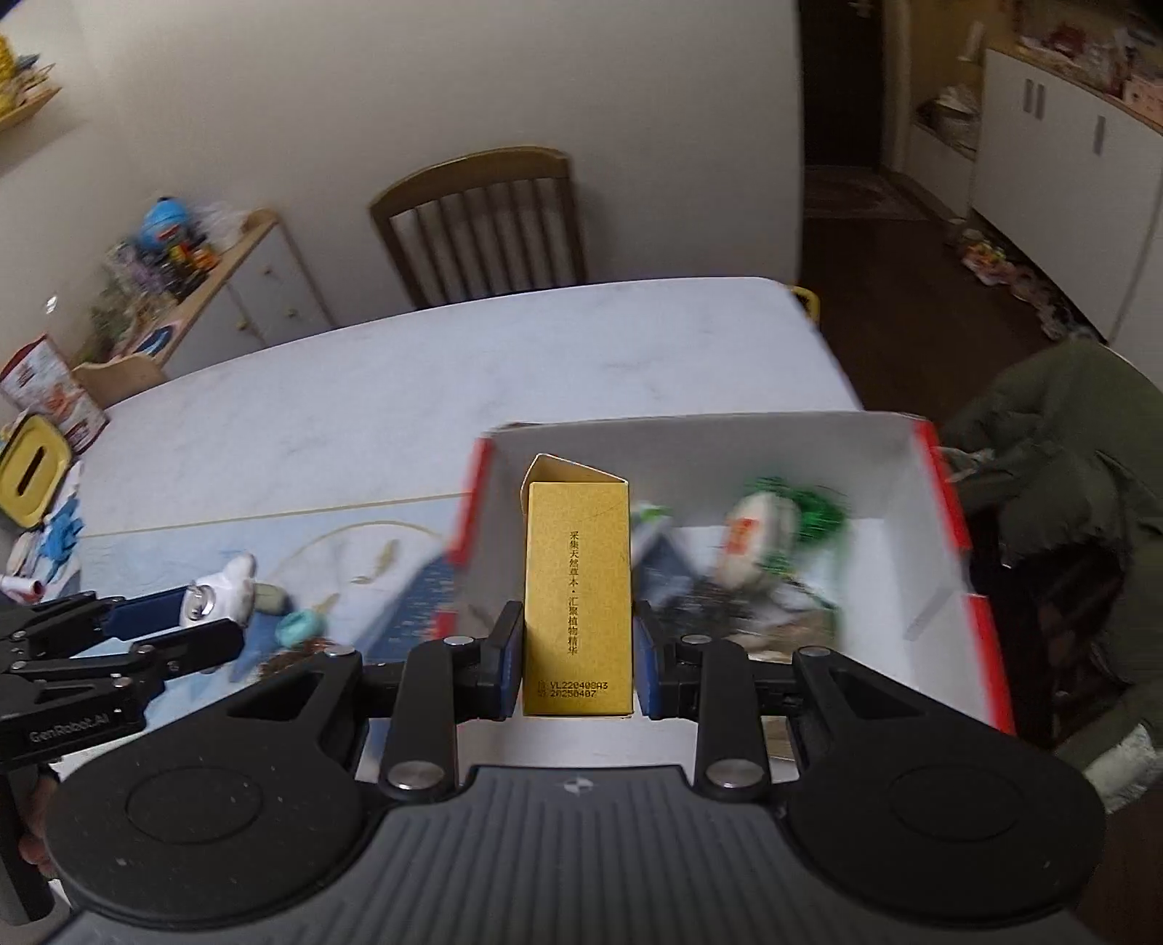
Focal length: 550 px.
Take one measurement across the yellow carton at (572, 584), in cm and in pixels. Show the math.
Physical size ≈ 2.6 cm
Edges: (526, 585), (629, 584)
Size in the image = sqrt((629 - 526)^2 + (585 - 584)^2) = 103 px
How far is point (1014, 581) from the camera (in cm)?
57.7
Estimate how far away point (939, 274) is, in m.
1.705
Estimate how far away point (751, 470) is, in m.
0.337
